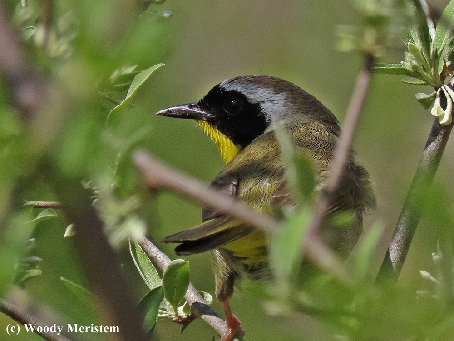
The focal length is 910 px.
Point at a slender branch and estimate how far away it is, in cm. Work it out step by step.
Pixel: (229, 207)
Edge pixels: (133, 157), (347, 278)
Size in pixels = √((347 - 133)² + (278 - 157)²) = 246 px
True size ≈ 5.1 cm
Depth = focal length · true size / size in pixels = 910 · 5.1 / 246 = 18.9 cm
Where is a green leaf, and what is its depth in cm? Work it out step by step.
Pixel: (288, 245)
Edge pixels: (277, 278), (305, 206)
Size in pixels = √((305 - 277)² + (278 - 206)²) = 77 px
True size ≈ 1.6 cm
Depth = focal length · true size / size in pixels = 910 · 1.6 / 77 = 18.9 cm
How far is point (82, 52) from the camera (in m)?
0.18
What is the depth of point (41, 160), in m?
0.18
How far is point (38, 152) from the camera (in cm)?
17.8
